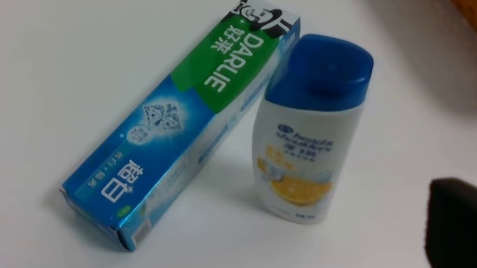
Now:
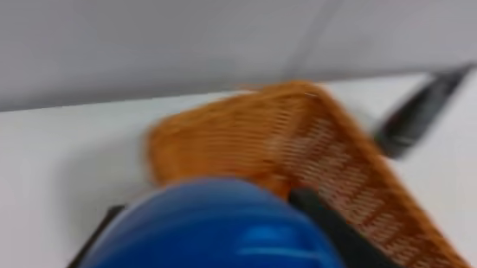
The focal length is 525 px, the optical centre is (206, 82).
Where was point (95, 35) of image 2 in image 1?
out of view
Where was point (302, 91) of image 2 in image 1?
out of view
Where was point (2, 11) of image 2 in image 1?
out of view
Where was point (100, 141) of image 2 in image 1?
out of view
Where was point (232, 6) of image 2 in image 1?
out of view
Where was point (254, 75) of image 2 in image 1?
out of view
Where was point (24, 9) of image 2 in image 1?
out of view
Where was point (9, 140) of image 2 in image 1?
out of view
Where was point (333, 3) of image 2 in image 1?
out of view
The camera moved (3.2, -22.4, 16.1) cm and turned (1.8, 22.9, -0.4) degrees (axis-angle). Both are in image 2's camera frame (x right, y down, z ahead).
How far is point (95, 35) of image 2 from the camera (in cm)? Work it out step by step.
In image 1: out of view, so can't triangulate
Depth ≈ 49.7 cm
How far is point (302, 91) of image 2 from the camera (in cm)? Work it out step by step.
In image 1: out of view, so can't triangulate
Depth ≈ 49.0 cm
